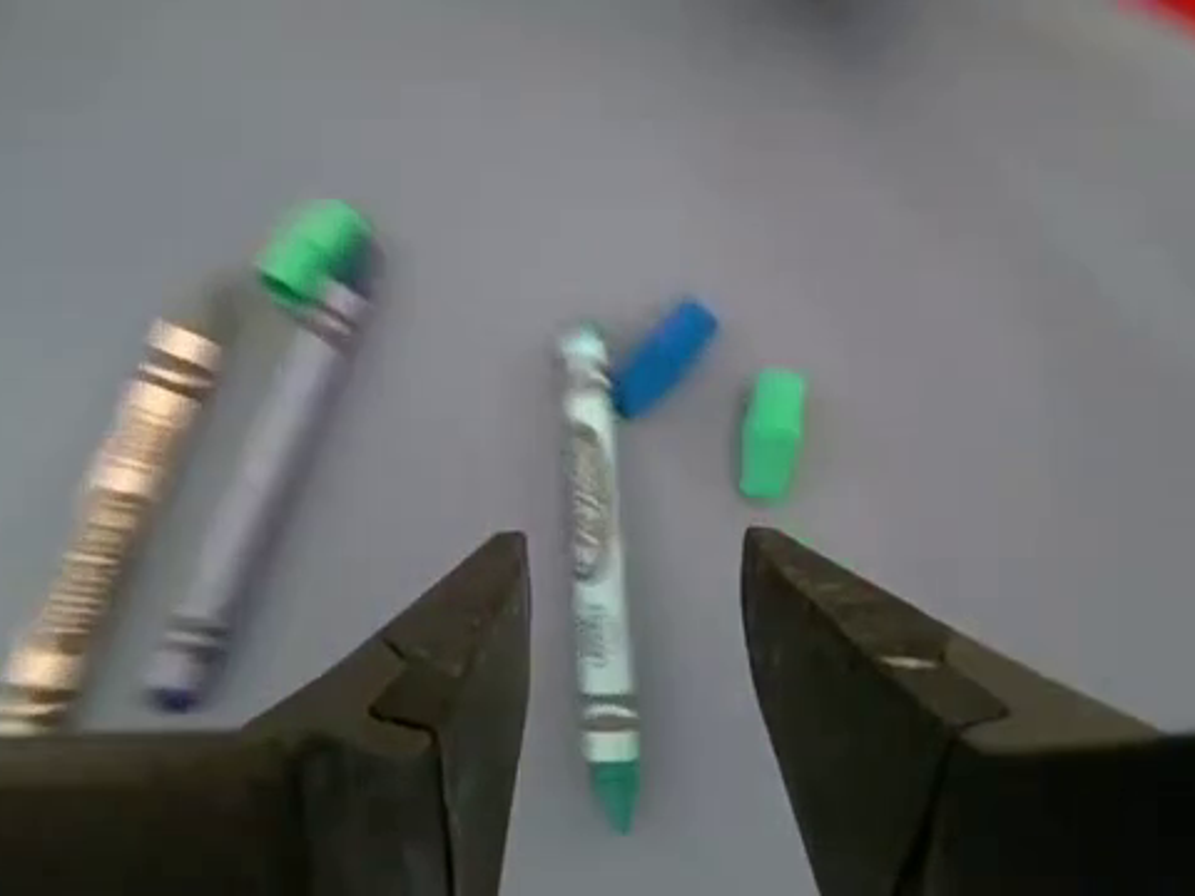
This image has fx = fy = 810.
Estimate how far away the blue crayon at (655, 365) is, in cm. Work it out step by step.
Actual size ≈ 2.6 cm
Endpoints: (617, 407), (708, 309)
Size in pixels = √((708 - 617)² + (407 - 309)²) = 134 px
Depth = focal length × actual size / size in pixels = 810 × 2.6 / 134 = 15.7 cm
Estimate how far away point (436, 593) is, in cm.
8.6
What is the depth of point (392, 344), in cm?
15.7
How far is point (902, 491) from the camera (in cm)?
16.1
